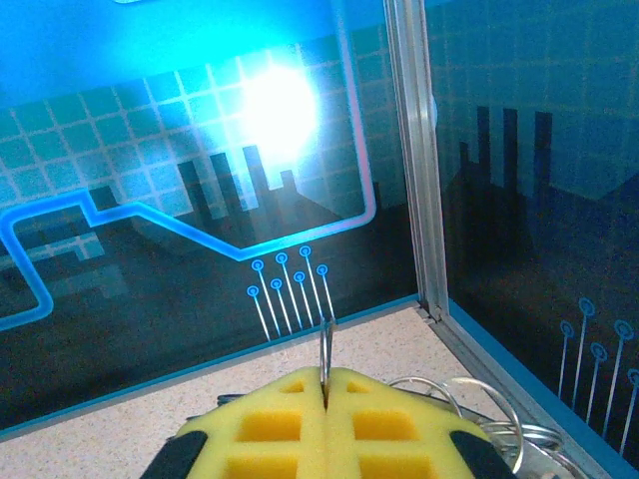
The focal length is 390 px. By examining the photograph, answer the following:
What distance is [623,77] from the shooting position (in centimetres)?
26.2

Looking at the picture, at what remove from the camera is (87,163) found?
0.47 m

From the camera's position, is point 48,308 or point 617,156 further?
point 48,308

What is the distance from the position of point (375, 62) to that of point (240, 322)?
421mm

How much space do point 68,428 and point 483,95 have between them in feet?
2.20

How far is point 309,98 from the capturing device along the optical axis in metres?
0.51

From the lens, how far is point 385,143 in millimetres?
552

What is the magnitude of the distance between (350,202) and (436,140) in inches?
5.72

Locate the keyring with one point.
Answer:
(324,349)

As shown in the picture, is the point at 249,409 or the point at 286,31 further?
the point at 286,31

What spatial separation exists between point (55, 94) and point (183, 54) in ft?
0.49

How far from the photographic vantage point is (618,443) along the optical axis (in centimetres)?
36.1

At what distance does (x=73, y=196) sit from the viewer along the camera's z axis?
48.4 cm

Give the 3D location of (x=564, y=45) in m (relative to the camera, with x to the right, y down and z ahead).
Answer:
(0.188, -0.153, 0.298)

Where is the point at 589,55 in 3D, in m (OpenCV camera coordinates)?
(0.195, -0.137, 0.281)

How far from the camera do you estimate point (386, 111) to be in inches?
21.02

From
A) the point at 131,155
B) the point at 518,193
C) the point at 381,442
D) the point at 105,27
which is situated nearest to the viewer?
the point at 381,442

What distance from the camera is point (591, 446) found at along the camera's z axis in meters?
0.39
